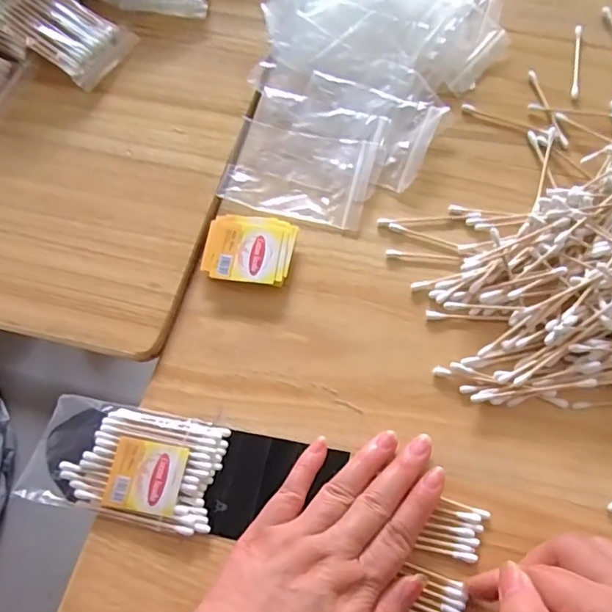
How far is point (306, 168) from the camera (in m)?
0.374
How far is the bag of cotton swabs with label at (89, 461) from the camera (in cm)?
31.2
